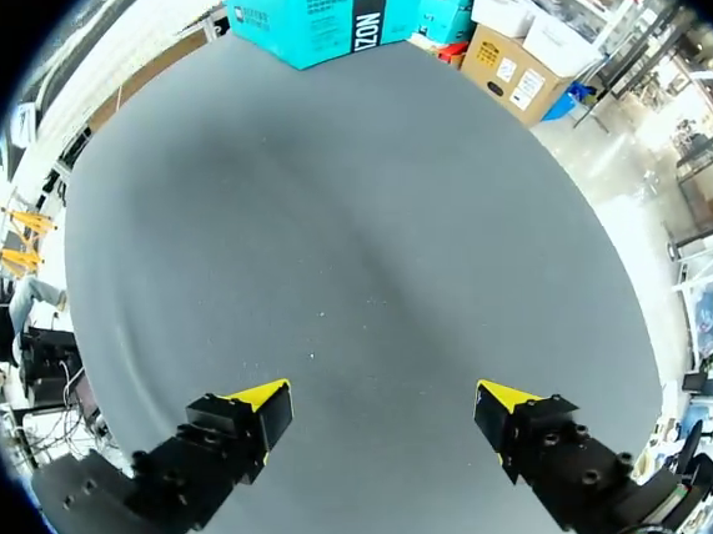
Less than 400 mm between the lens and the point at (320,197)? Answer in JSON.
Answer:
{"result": true}
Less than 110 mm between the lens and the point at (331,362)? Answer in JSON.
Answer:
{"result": false}
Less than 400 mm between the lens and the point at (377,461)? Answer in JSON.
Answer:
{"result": true}
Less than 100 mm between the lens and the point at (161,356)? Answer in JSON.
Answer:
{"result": false}
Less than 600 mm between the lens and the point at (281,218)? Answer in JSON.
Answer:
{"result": true}
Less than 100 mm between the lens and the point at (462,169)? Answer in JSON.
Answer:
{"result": false}
